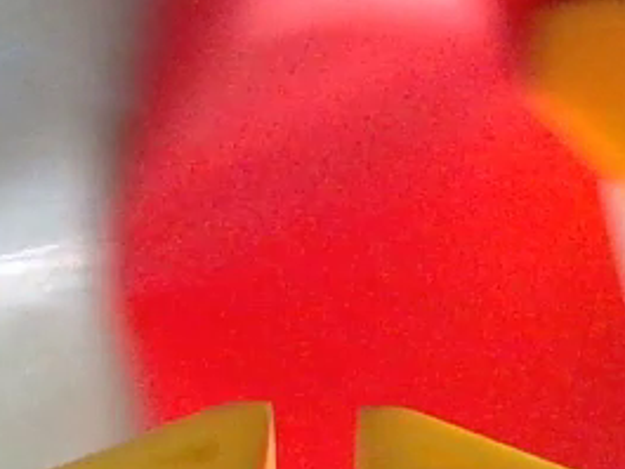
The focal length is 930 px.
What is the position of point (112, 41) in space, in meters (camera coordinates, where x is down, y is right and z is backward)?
(-0.024, -0.025, -0.114)

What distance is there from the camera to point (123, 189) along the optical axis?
0.405ft

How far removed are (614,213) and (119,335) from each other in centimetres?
10.3

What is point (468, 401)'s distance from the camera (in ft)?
0.605

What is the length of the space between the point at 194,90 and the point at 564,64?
6.1 cm

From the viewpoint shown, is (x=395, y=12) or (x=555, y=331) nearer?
(x=395, y=12)

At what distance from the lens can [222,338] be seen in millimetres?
144

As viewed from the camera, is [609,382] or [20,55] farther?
[609,382]

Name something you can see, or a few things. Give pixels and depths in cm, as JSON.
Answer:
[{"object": "blurred red sheet", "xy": [371, 199], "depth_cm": 14.8}]

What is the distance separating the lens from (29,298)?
12.3 centimetres

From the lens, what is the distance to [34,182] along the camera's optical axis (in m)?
0.116

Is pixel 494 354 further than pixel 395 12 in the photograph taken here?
Yes

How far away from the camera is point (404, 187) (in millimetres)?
151

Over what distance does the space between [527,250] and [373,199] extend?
0.041m

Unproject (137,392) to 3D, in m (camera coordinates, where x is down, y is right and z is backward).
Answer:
(0.023, -0.025, -0.139)

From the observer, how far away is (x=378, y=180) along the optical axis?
0.483 feet

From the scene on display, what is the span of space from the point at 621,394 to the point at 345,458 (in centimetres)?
7.5

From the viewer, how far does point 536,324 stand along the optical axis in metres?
0.186
